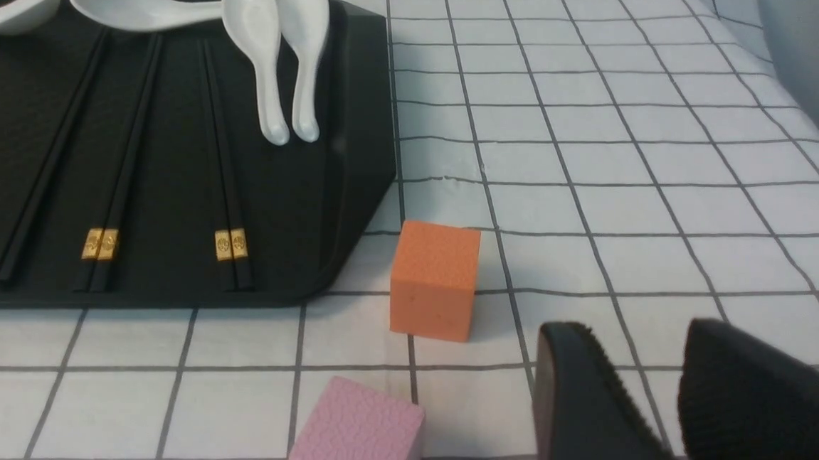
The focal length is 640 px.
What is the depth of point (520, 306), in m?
0.317
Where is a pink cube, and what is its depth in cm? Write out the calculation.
Pixel: (356, 420)
Endpoints: (308, 418), (425, 418)
Size in the image = 425 − 308 = 117 px
Actual size ≈ 4.1 cm
Depth = focal length × actual size / size in the image = 640 × 4.1 / 117 = 22.4 cm
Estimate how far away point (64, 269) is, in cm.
32.5
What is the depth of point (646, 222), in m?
0.362
